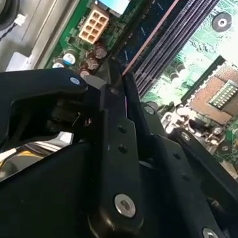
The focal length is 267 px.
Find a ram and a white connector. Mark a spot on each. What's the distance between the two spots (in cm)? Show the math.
Ram: at (160, 18), depth ≈ 13.2 cm
White connector: at (93, 26), depth ≈ 14.9 cm
Offset in the image plane ≈ 3.4 cm
Depth offset = 14.9 - 13.2 = 1.7 cm
Total distance = √(offset in the image plane² + depth offset²) = √(3.4² + 1.7²) = 3.8 cm
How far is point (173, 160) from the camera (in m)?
0.087
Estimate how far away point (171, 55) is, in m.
0.165
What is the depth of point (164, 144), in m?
0.094
